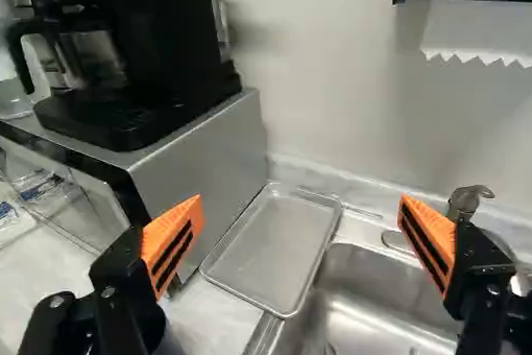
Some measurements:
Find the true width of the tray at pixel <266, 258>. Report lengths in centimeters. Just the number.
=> 23.1
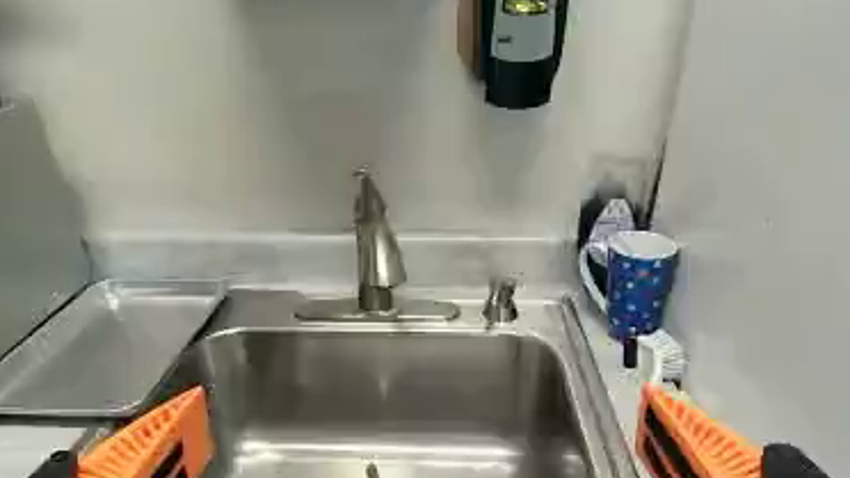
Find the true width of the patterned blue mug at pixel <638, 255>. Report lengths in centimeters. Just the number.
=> 12.0
